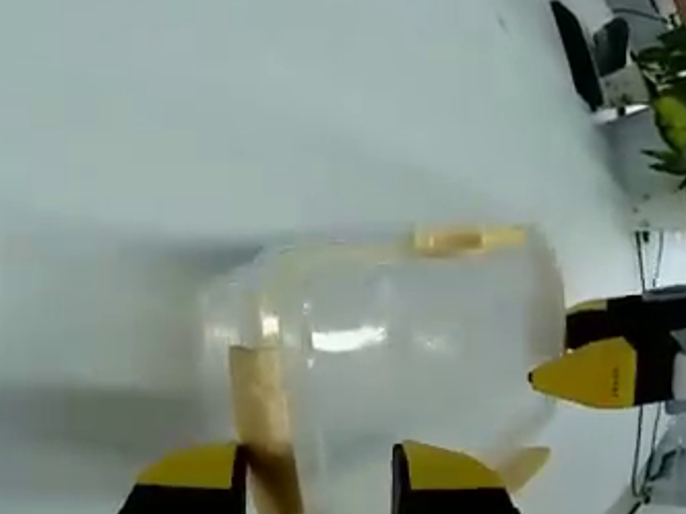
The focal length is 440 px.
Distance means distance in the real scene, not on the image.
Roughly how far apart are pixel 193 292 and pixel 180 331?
1.7 cm

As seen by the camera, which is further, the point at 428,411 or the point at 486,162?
the point at 486,162

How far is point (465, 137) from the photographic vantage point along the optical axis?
12.00 inches

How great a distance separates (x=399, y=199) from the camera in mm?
251

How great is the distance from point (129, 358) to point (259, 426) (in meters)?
0.07

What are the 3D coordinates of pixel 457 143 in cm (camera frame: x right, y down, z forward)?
(8.2, -8.0, 29.7)

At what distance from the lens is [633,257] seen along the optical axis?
60.2 cm

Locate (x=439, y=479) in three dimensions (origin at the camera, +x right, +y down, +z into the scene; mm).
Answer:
(23, 53, 92)

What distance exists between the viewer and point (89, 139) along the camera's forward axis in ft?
0.48

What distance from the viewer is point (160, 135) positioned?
16.6 centimetres

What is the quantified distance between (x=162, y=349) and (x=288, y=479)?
3.13 inches

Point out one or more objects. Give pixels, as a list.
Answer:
- clear container (381, 354)

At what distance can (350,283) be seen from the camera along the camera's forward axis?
20.6 cm

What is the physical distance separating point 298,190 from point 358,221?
0.124 ft

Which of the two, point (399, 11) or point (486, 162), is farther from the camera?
point (486, 162)

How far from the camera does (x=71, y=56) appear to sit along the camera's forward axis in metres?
0.14

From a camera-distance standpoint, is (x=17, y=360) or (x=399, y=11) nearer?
(x=17, y=360)

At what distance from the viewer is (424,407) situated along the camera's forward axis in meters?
0.22
